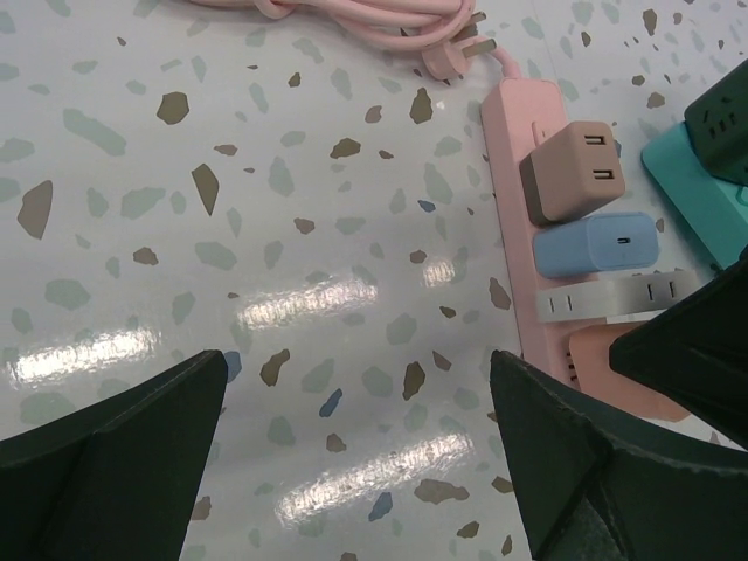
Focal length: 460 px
In the camera image, the pink power strip is absent from which side of the dark green plug: left or right?
Answer: right
If the photo were read like a map with north at the top, which of the blue charger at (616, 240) or the dark green plug would be further north?
Answer: the dark green plug
To push the dark green plug away from the pink power strip, which side of the dark green plug does my hand go on, right or left, from the camera's view?
Answer: left
Suppose a haze effect is added that grows stronger toward the bottom of the picture; which of the dark green plug or the blue charger looks hazier?
Answer: the blue charger
